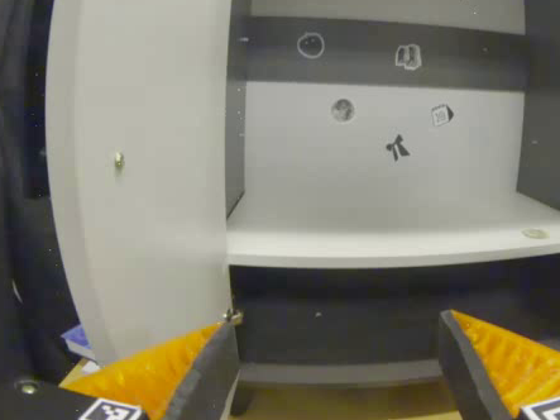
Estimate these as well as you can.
[request] What is the distance between the camera and point (549, 209)?
[reply] 21.1 inches
[request] What's the distance to point (38, 100) from the camera position?
[reply] 32.3 inches
[request] Tell me the distance from the viewpoint to point (306, 218).
[reply] 21.8 inches
[request] 10 inches: is point (311, 235) farther than that from the camera? Yes or no?
[reply] yes
[request] Work out how far point (128, 149) is from the camera's viewpoint.
[reply] 7.6 inches
[request] how far apart point (38, 100) and point (311, 235)
[reply] 30.4 inches
[request] Point (306, 218) from point (166, 186), distance?
[reply] 12.6 inches
[request] Depth to point (248, 246), please.
[reply] 17.8 inches
